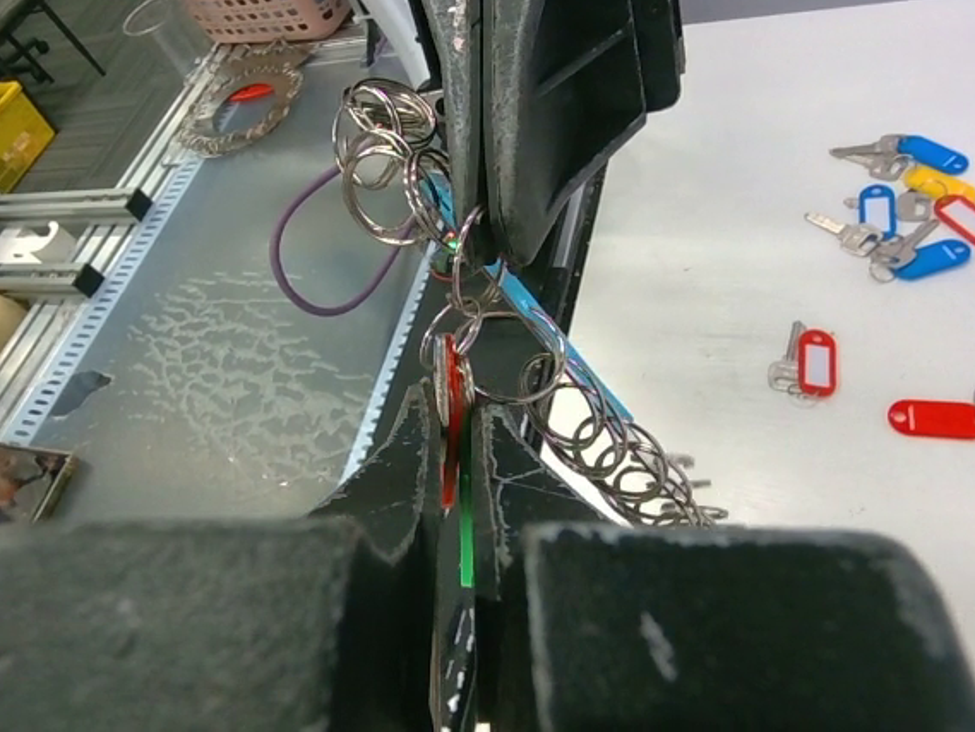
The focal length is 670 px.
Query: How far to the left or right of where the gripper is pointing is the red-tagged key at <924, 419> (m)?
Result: Right by 0.266 m
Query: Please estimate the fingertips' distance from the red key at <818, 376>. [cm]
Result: About 34.8 cm
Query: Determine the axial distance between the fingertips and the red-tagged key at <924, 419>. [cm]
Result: About 11.7 cm
